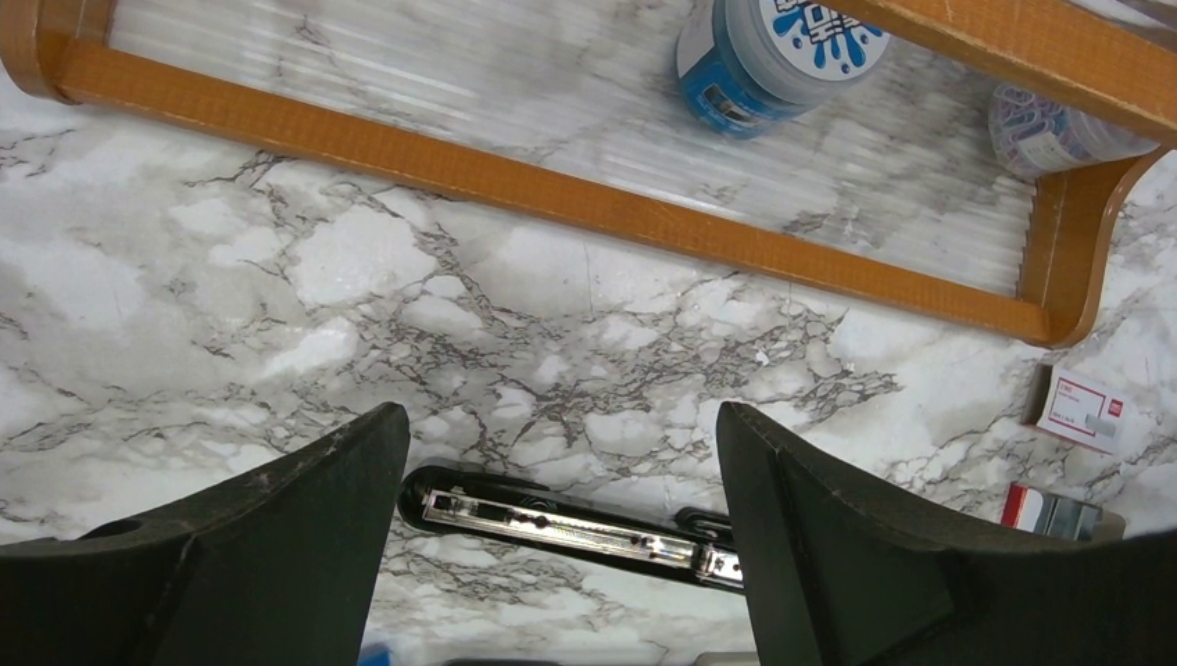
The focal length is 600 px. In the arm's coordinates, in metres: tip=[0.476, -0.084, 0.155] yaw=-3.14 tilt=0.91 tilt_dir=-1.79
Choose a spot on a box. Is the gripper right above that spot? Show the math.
Box: pixel (1076, 408)
Spot straight below the gripper: (495, 382)
Offset right in the image ≈ 0.350 m
Offset up in the image ≈ -0.023 m
Image right, in the arm's axes = (cos(yaw), sin(yaw)) = (cos(-3.14), sin(-3.14)) = (-1.000, -0.002)
Image up, in the arm's axes = (-sin(yaw), cos(yaw)) = (0.002, -1.000)
Move = offset right × image right + offset up × image up = 0.350 × (-1.000, -0.002) + (-0.023) × (0.002, -1.000) = (-0.350, 0.022) m
Target = tip + move = (0.476, -0.084) + (-0.350, 0.022) = (0.126, -0.062) m
Length of the move = √((-0.350)² + 0.022²) = 0.351 m
Lined up (within 0.02 m)? 0.351 ≥ 0.02, so no
